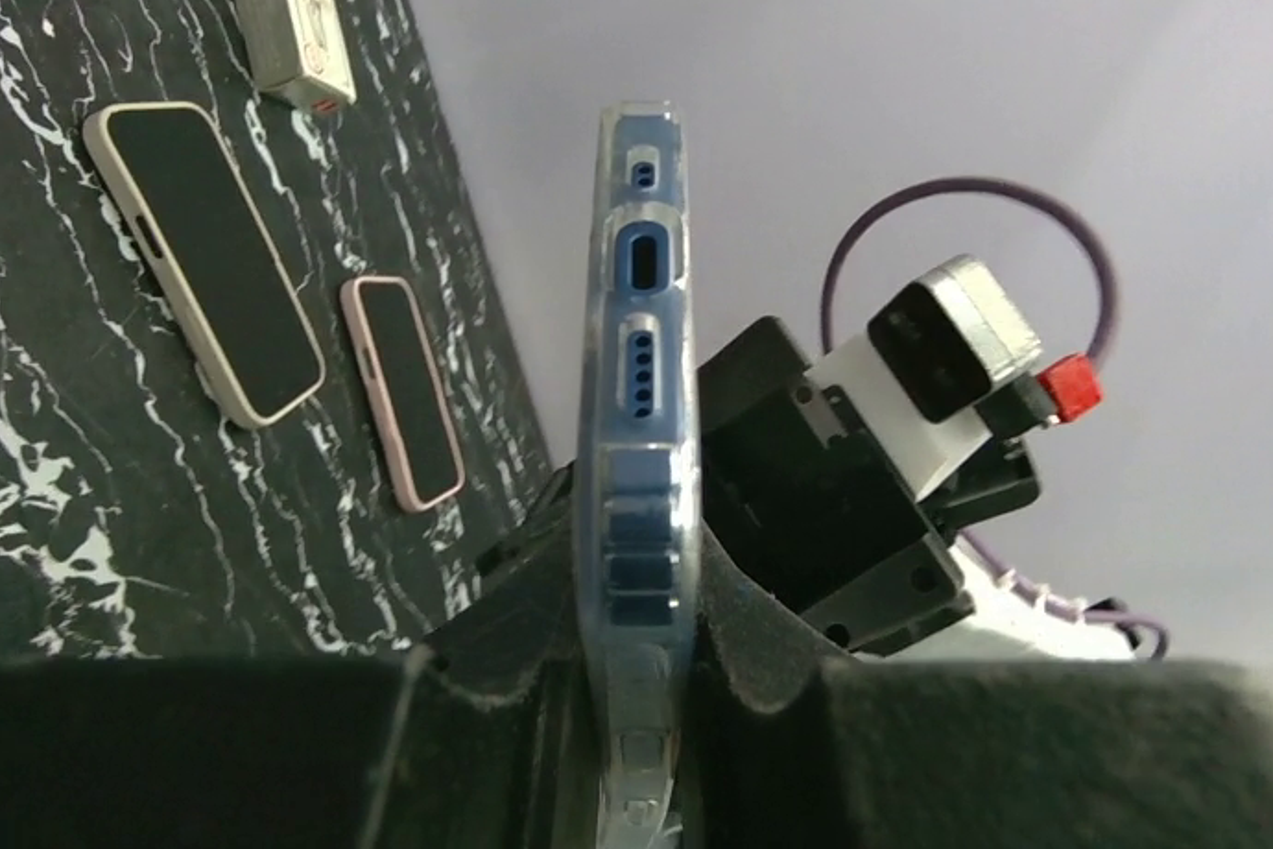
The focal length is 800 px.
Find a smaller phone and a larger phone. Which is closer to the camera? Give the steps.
Smaller phone: pixel (379, 303), depth: about 51.0 cm
Larger phone: pixel (155, 146), depth: about 35.1 cm
Comparison: 35.1 < 51.0
Answer: larger phone
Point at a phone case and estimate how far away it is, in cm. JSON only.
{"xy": [395, 447], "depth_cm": 49.4}
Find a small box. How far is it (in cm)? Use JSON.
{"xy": [286, 4], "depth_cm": 44.3}
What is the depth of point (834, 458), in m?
0.26
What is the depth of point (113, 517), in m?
0.30
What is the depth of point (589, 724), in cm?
8.9
